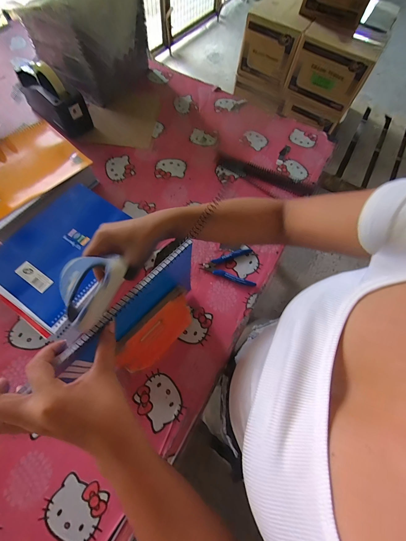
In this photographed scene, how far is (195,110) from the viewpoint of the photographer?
0.734m

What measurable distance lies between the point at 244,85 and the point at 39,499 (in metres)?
2.235

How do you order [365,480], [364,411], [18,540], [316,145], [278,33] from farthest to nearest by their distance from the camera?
[278,33] → [316,145] → [18,540] → [364,411] → [365,480]

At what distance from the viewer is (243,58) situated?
1.547 meters

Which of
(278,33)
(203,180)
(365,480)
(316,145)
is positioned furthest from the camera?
(278,33)

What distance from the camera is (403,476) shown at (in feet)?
0.434

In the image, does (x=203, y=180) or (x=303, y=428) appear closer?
(x=303, y=428)

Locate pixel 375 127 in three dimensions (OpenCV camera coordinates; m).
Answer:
(1.460, -1.217, 2.036)

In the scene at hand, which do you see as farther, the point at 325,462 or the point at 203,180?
the point at 203,180

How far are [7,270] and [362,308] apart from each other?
55.0 centimetres

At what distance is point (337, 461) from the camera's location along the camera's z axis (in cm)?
15.4

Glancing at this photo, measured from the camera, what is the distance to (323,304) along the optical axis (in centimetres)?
22.2

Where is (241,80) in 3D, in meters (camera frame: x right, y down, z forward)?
(0.272, -1.347, 1.698)

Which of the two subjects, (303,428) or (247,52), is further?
(247,52)

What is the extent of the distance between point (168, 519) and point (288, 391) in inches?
6.71

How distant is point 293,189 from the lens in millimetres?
633

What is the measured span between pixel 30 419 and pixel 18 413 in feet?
0.038

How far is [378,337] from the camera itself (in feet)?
0.588

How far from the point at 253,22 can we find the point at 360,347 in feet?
6.310

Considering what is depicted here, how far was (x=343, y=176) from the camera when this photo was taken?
1.900 meters

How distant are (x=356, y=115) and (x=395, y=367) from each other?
2.518m

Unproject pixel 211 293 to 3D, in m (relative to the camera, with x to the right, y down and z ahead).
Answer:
(0.018, 0.047, 0.501)

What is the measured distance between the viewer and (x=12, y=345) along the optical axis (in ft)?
1.442
